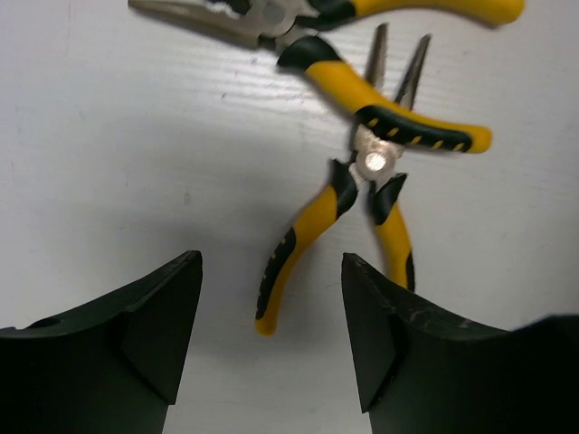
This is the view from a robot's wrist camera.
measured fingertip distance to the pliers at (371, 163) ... 65 millimetres
